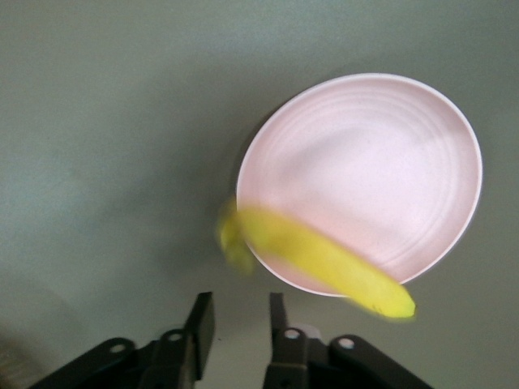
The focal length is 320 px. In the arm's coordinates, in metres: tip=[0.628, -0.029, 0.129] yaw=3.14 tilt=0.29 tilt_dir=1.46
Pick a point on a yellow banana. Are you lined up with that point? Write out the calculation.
Yellow banana: pixel (272, 234)
Where the gripper would land: (251, 213)
Gap right in the picture ≈ 0.017 m
Gap up in the picture ≈ 0.014 m (measured parallel to the ground, though from here the point appears below the landing spot)
Picture right, in the arm's axes = (cos(yaw), sin(yaw)) = (cos(3.14), sin(3.14)) = (-1.000, 0.002)
Picture up, in the arm's axes = (-sin(yaw), cos(yaw)) = (-0.002, -1.000)
Move = gap right × picture right + gap up × picture up = 0.017 × (-1.000, 0.002) + 0.014 × (-0.002, -1.000) = (-0.017, -0.014) m
Goal = tip + move = (0.628, -0.029) + (-0.017, -0.014) = (0.611, -0.043) m
Distance to move = √((-0.017)² + (-0.014)²) = 0.022 m
Lined up (within 0.02 m)? 0.022 ≥ 0.02, so no
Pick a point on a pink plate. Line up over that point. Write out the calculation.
Pink plate: pixel (370, 157)
Where the gripper would land: (251, 213)
Gap right in the picture ≈ 0.101 m
Gap up in the picture ≈ 0.045 m
Picture right, in the arm's axes = (cos(yaw), sin(yaw)) = (cos(3.14), sin(3.14)) = (-1.000, 0.002)
Picture up, in the arm's axes = (-sin(yaw), cos(yaw)) = (-0.002, -1.000)
Move = gap right × picture right + gap up × picture up = 0.101 × (-1.000, 0.002) + 0.045 × (-0.002, -1.000) = (-0.101, -0.045) m
Goal = tip + move = (0.628, -0.029) + (-0.101, -0.045) = (0.527, -0.074) m
Distance to move = √((-0.101)² + (-0.045)²) = 0.111 m
Lined up before moving (within 0.02 m)? 0.111 ≥ 0.02, so no
